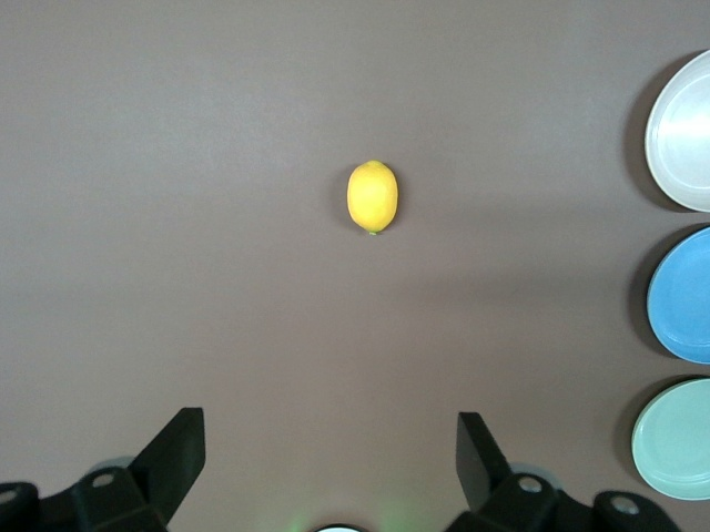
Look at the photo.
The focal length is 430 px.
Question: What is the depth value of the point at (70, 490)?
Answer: about 10.4 centimeters

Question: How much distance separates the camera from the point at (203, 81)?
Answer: about 54.0 centimeters

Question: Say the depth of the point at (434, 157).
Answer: about 55.7 centimeters

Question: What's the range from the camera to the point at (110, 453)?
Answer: about 66.4 centimeters

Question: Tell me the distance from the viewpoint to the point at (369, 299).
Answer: about 60.0 centimeters

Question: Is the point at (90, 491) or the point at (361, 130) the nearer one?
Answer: the point at (90, 491)

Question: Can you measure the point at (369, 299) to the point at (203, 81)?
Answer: about 35.6 centimeters

